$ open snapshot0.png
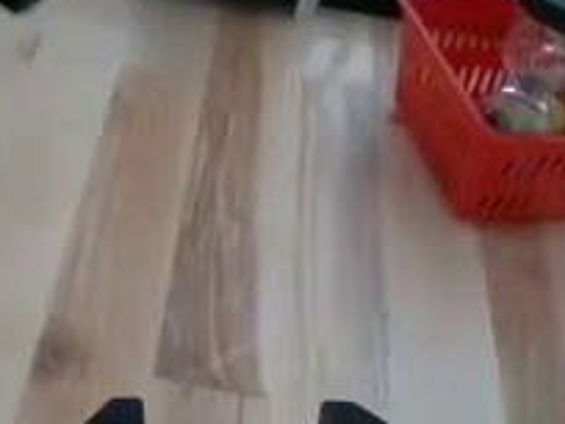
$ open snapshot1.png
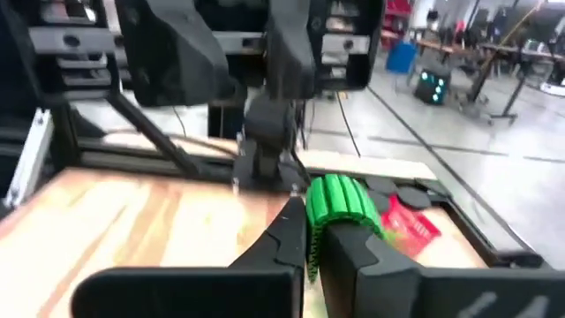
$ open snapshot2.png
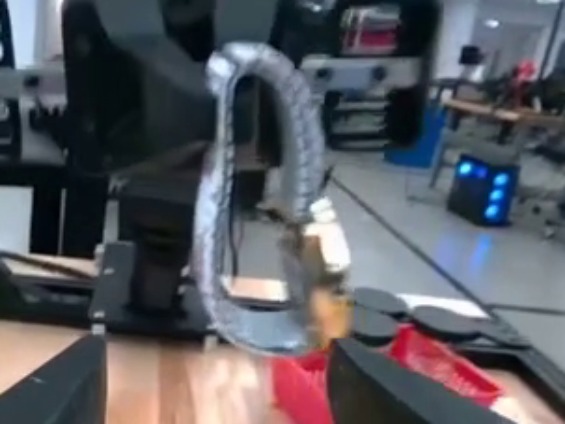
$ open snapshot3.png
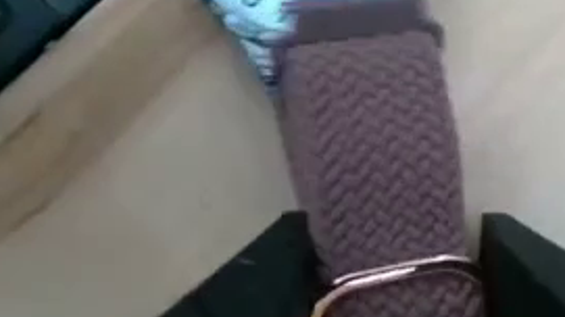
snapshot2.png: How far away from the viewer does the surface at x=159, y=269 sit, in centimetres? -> 56.1
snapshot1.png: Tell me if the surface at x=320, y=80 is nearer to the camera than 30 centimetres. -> yes
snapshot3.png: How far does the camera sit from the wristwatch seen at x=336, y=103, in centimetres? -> 9.5
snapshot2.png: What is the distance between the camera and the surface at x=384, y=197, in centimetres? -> 531.8
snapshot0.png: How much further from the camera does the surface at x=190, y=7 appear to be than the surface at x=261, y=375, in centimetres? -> 18.2
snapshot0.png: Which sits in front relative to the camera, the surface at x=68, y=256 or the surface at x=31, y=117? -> surface at x=68, y=256
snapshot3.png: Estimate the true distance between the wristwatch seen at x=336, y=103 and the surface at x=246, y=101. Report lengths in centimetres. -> 3.0
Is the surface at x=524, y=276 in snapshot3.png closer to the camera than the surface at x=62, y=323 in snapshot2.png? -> yes
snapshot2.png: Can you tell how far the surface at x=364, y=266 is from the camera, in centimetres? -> 361.8
